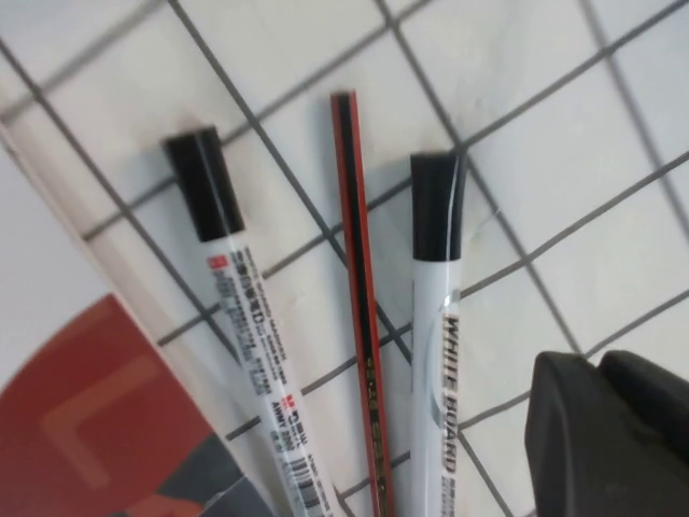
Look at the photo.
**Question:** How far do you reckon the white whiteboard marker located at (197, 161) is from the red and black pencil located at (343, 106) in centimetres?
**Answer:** 4.4cm

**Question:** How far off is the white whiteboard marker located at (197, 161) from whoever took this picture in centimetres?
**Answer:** 18.1cm

